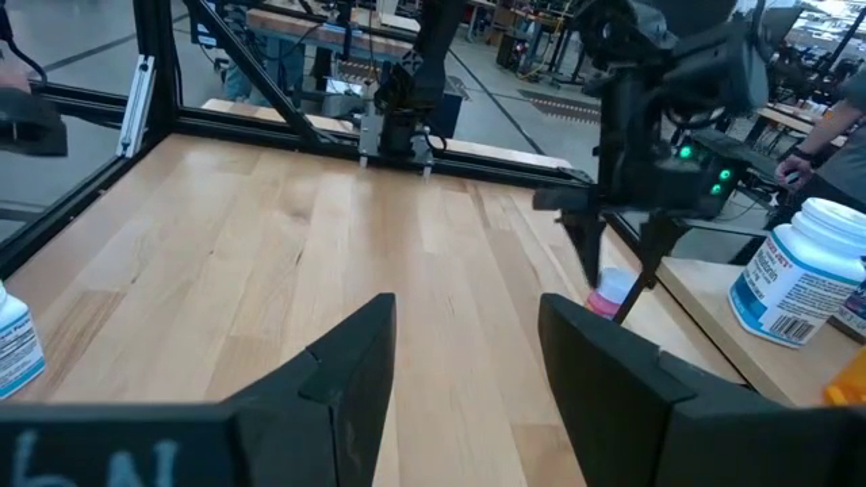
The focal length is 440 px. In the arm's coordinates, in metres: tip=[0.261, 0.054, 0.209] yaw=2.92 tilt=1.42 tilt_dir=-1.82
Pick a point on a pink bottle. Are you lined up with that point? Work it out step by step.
Pink bottle: pixel (617, 279)
Going straight down, the gripper lands: below the image
Gap right in the image ≈ 0.204 m
Gap up in the image ≈ 0.273 m
Image right, in the arm's axes = (cos(yaw), sin(yaw)) = (cos(2.92), sin(2.92)) = (-0.976, 0.220)
Image up, in the arm's axes = (-sin(yaw), cos(yaw)) = (-0.220, -0.976)
Move = gap right × image right + gap up × image up = 0.204 × (-0.976, 0.220) + 0.273 × (-0.220, -0.976) = (-0.259, -0.222) m
Target = tip + move = (0.261, 0.054) + (-0.259, -0.222) = (0.002, -0.168) m
Length of the move = √((-0.259)² + (-0.222)²) = 0.341 m
Lined up (within 0.02 m)? 0.341 ≥ 0.02, so no
